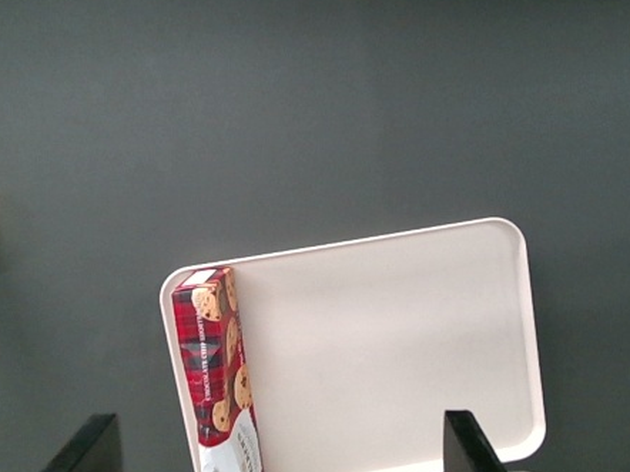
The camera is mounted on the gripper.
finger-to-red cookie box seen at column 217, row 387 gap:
323 mm.
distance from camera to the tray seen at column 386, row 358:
561 mm.
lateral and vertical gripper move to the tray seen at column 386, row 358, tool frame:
83 mm to the right; 136 mm down.
